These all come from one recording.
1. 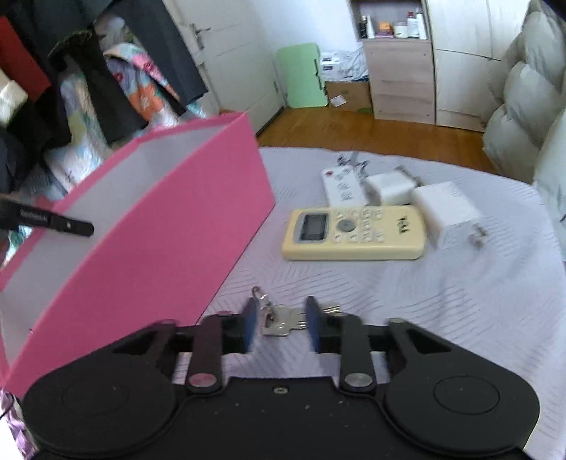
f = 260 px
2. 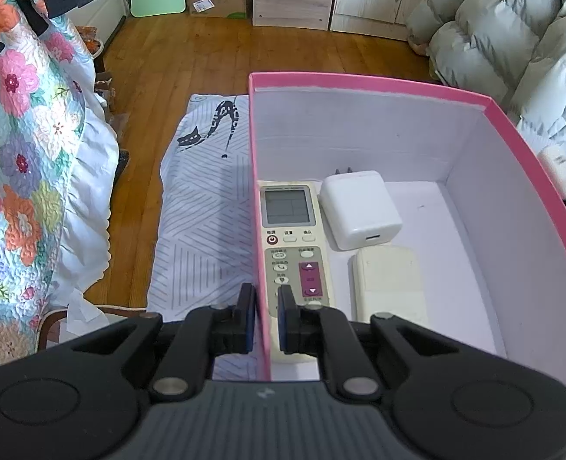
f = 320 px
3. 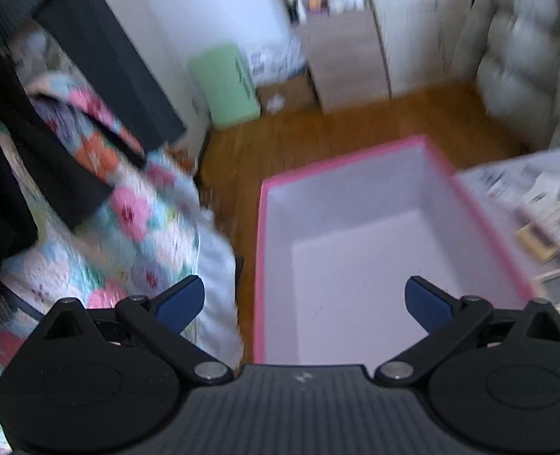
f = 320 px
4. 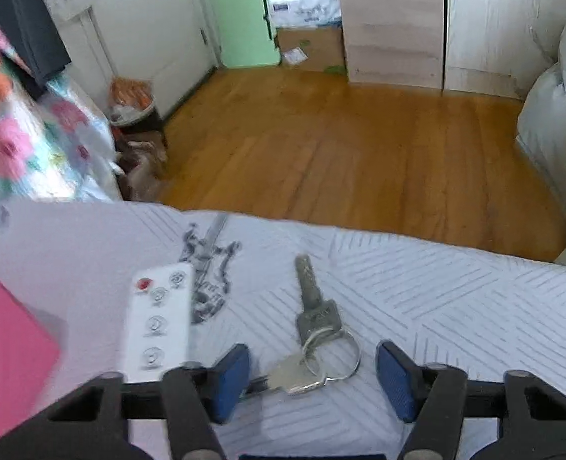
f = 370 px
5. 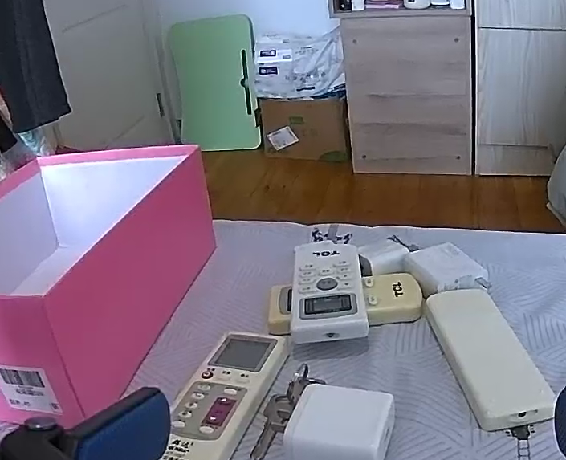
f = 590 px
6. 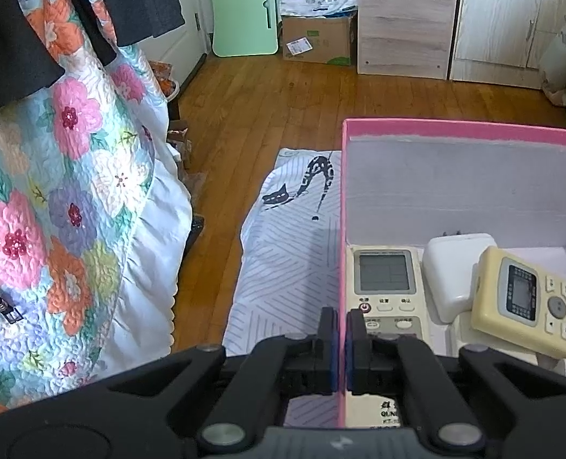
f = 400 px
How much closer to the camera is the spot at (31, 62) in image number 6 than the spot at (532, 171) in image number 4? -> 565 millimetres
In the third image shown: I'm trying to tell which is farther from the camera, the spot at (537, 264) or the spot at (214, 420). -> The spot at (537, 264)
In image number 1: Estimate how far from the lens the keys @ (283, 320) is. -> 185 millimetres
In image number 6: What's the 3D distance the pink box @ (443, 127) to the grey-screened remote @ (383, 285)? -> 107 millimetres
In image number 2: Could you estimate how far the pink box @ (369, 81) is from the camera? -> 202 millimetres
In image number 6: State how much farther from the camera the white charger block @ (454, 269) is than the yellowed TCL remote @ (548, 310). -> 43 millimetres
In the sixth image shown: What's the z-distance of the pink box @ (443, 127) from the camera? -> 225 millimetres
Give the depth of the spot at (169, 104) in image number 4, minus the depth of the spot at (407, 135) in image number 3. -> 307 millimetres
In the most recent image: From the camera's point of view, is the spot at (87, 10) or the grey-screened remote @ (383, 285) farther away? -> The spot at (87, 10)
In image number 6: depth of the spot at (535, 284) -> 208 millimetres
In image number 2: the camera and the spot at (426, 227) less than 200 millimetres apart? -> Nope
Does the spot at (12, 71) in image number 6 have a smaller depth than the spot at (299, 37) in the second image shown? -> Yep
